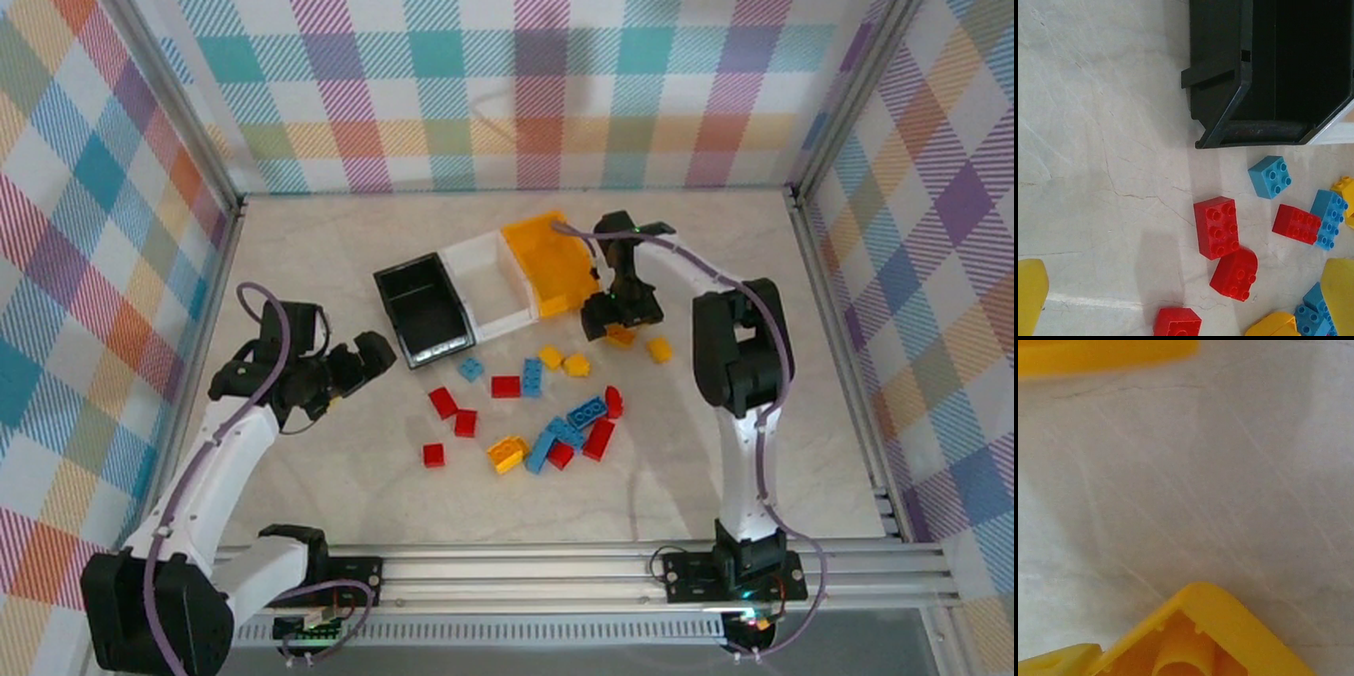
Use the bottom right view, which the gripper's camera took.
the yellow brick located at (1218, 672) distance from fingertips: 1.2 centimeters
